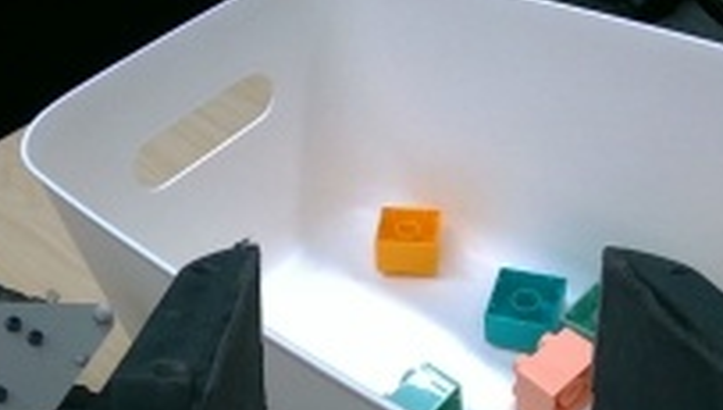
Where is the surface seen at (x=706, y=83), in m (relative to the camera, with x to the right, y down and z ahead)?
(0.123, -0.043, 0.278)

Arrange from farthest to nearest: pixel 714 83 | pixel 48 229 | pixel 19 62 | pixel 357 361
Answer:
pixel 19 62 → pixel 48 229 → pixel 357 361 → pixel 714 83

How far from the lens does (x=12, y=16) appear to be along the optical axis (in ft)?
3.338

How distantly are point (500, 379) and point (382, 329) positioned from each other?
0.064 m

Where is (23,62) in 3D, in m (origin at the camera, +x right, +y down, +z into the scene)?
(-0.452, -0.189, 1.044)

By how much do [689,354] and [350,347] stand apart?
305 mm

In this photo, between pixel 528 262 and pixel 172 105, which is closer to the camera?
pixel 172 105

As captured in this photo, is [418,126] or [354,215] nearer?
[418,126]

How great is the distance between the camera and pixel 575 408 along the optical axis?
0.323 meters

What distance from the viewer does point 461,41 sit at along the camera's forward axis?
347 millimetres

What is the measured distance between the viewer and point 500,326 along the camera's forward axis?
35.1cm

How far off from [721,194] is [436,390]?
13.3 cm

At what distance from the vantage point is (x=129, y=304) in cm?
28.8

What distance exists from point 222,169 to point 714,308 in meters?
0.311

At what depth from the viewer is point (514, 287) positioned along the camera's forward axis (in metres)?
0.367

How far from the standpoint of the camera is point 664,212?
320 millimetres

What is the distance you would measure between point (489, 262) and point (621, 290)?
12.27 inches

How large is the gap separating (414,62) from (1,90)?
0.830 m

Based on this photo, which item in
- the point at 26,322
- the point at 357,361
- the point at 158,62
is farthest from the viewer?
the point at 357,361

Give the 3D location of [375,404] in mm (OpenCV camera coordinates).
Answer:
(3, 47, 178)

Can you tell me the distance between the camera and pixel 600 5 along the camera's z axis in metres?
1.871

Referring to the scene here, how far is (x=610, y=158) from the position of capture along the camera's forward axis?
326 mm
